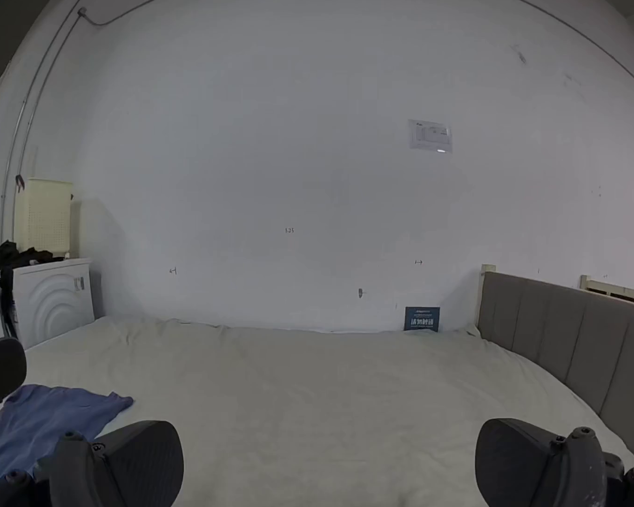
The camera sees pixel (482,418) at a depth of 43.4 cm.
The camera sees pixel (347,98) at a depth of 121.2 cm.
The camera sees pixel (553,235) at a depth of 111.8 cm.
The camera sees pixel (219,450) at a depth of 37.9 cm.
The camera sees pixel (219,483) at a depth of 29.8 cm.
The camera sees pixel (463,330) at a depth of 110.4 cm.
Pixel (424,165) is at a depth of 118.9 cm.
